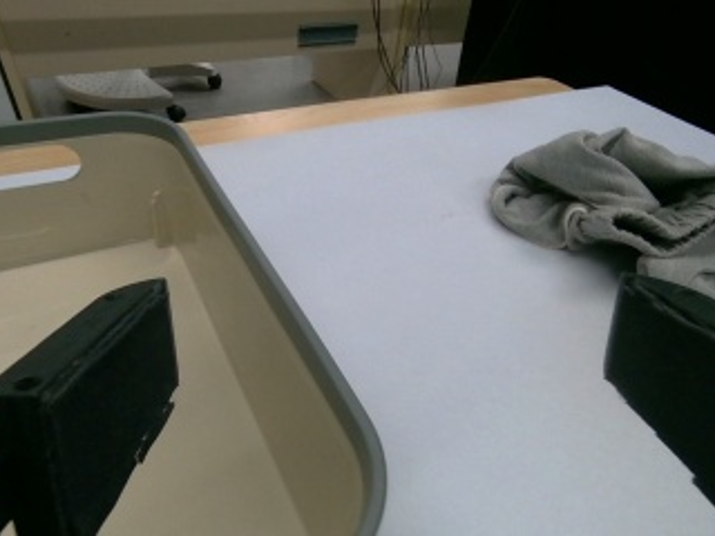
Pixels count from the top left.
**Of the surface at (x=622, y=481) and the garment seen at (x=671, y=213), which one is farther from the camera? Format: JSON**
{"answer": "garment seen at (x=671, y=213)"}

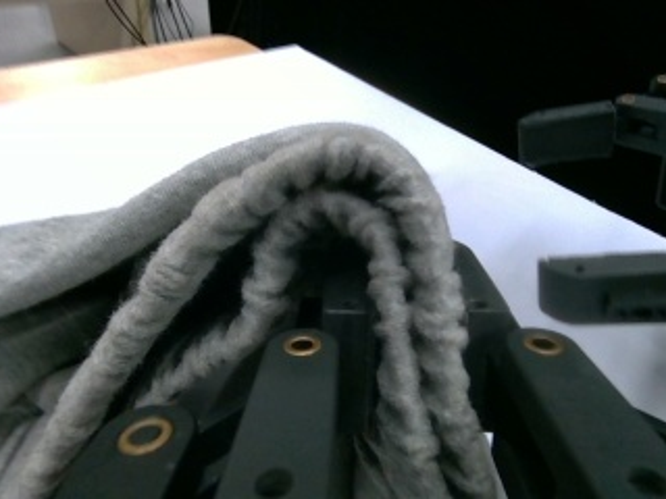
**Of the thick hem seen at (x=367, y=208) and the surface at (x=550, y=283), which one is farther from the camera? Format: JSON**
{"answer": "surface at (x=550, y=283)"}

